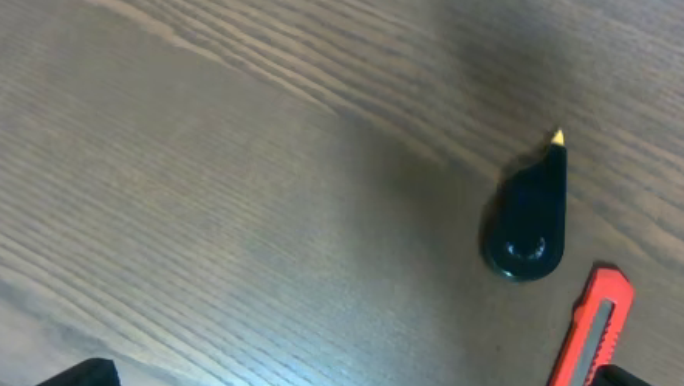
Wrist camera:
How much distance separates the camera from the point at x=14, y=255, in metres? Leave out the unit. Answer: 0.318
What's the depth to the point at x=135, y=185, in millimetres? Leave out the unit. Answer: 325
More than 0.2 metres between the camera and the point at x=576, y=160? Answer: Yep.
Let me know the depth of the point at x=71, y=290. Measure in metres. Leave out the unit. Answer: 0.311
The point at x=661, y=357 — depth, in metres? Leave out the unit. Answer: 0.284
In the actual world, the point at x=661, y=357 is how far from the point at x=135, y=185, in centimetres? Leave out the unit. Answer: 33.7
